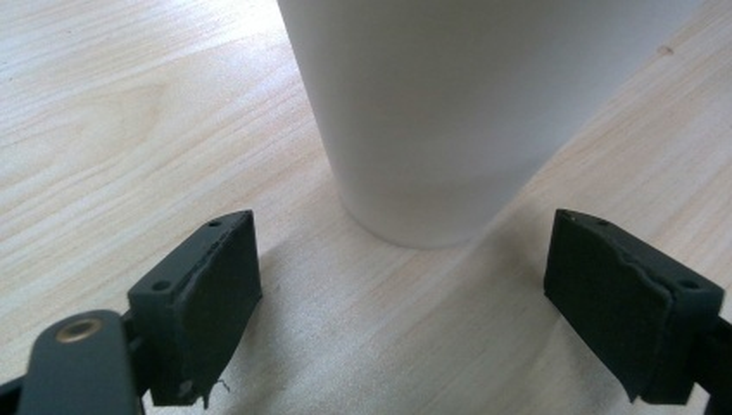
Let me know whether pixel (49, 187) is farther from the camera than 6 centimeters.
Yes

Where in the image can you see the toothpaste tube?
I can't tell, because I don't see any toothpaste tube.

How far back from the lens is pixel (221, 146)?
13.0 centimeters

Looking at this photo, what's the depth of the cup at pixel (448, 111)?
5.5 centimeters

